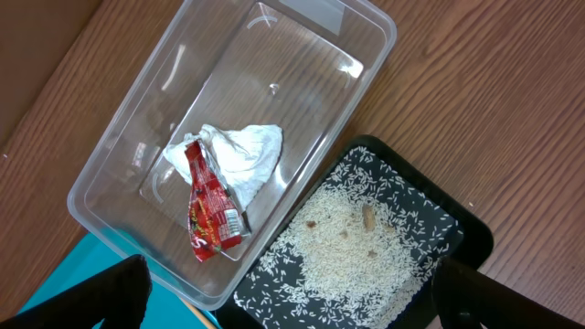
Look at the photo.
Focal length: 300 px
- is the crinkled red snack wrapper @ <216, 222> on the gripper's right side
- no
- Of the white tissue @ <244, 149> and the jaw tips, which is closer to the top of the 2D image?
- The white tissue @ <244, 149> is closer to the top edge than the jaw tips.
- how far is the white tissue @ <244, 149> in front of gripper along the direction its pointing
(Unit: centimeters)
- Looks like 25.1 centimeters.
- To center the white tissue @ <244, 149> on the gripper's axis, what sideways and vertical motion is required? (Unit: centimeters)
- It's 5.5 centimeters to the left and 5.8 centimeters down in the gripper's frame.
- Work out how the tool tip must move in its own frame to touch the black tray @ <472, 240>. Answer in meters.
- In the end effector's own frame, reaching the black tray @ <472, 240> takes a move of 0.202 meters to the right, 0.144 meters down and 0.193 meters forward.
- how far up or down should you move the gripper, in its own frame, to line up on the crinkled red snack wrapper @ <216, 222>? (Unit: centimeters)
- It's 13.3 centimeters down.
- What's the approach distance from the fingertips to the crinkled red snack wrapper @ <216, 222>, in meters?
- Around 0.211 meters forward.
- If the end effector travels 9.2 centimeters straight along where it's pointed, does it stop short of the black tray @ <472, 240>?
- yes
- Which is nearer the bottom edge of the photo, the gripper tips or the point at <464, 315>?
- The point at <464, 315> is closer to the bottom edge than the gripper tips.
